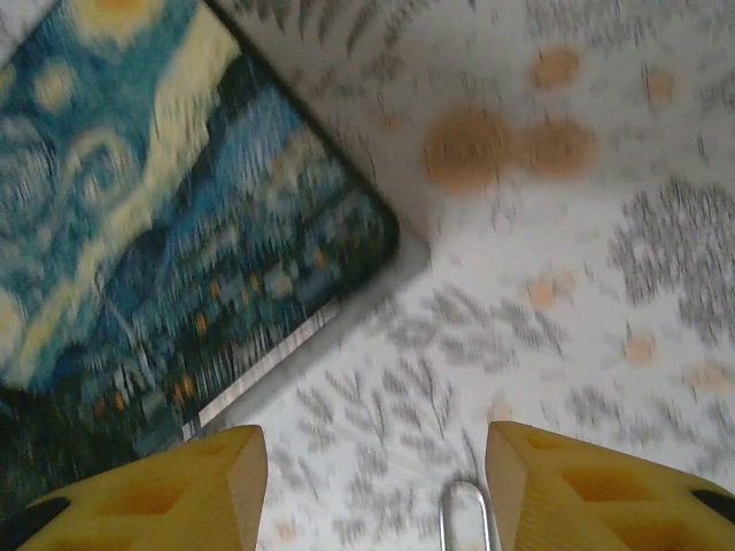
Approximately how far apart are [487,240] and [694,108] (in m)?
0.105

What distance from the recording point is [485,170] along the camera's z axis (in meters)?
0.218

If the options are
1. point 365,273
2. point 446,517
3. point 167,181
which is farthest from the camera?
point 446,517

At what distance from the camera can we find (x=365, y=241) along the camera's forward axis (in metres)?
0.143

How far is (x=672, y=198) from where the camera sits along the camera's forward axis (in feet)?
0.643

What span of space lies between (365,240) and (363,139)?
111 mm

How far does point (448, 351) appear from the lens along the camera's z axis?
0.723ft

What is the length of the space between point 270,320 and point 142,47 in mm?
117

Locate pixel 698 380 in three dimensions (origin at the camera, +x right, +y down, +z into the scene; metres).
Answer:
(0.141, 0.045, 0.191)

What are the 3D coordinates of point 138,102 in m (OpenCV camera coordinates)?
(-0.089, -0.066, 0.169)

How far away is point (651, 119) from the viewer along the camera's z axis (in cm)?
19.9

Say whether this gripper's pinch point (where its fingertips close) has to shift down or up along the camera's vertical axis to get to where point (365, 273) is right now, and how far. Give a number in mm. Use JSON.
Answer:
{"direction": "up", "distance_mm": 36}

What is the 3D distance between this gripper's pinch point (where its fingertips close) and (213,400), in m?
0.086

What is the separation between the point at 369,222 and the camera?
14.3cm

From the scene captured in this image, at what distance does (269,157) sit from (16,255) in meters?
0.122

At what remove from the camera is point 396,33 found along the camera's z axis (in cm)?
23.3

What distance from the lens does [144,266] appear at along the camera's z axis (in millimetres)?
166

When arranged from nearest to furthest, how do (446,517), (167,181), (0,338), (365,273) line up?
(365,273) → (167,181) → (0,338) → (446,517)

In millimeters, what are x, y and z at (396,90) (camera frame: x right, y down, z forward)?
(13, -96, 232)

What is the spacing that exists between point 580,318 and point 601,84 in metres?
0.109

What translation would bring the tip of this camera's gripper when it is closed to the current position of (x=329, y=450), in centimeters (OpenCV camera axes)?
(-2.3, 5.7, 14.2)

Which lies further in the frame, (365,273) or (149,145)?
(149,145)

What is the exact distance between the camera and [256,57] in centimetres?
15.7

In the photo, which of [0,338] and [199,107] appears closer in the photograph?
[199,107]

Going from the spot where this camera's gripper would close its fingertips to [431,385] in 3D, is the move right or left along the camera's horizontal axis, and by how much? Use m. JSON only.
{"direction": "right", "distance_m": 0.029}

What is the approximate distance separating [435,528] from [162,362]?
15.3 cm

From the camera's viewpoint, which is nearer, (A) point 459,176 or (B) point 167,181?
(B) point 167,181
